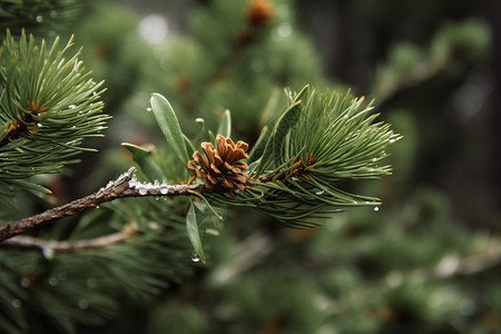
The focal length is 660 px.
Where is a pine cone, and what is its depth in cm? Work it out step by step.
Pixel: (222, 164)
Edges: (193, 154), (246, 174)
Span in the image = √((246 - 193)² + (174 - 154)²) = 57 px
Actual span ≈ 3.2 cm
Distance = focal length × actual span / span in the image = 660 × 3.2 / 57 = 37.1 cm
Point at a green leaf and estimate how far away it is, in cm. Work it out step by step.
Pixel: (281, 130)
Edges: (258, 174), (305, 86)
Span in the image = √((305 - 258)² + (174 - 86)²) = 100 px
Actual span ≈ 5.8 cm
Distance = focal length × actual span / span in the image = 660 × 5.8 / 100 = 38.3 cm
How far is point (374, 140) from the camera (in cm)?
36.3
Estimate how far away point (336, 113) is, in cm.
36.9
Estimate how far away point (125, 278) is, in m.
0.494
